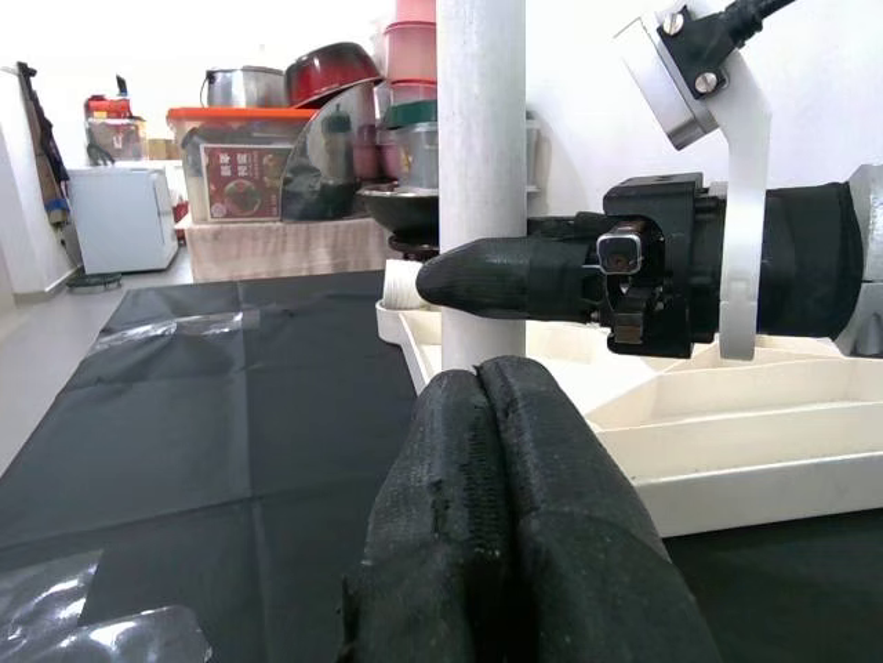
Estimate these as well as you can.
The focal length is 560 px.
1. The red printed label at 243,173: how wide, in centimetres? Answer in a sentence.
The real-world width of the red printed label at 243,173 is close to 15.5 centimetres.
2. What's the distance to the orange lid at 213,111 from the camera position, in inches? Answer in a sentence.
The z-distance from the camera to the orange lid at 213,111 is 46.3 inches.
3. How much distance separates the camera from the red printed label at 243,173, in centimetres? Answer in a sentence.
Looking through the camera, the red printed label at 243,173 is about 121.4 centimetres away.
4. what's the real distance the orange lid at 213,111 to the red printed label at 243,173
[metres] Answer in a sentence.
A string stretched from the orange lid at 213,111 to the red printed label at 243,173 would measure 0.136 metres.
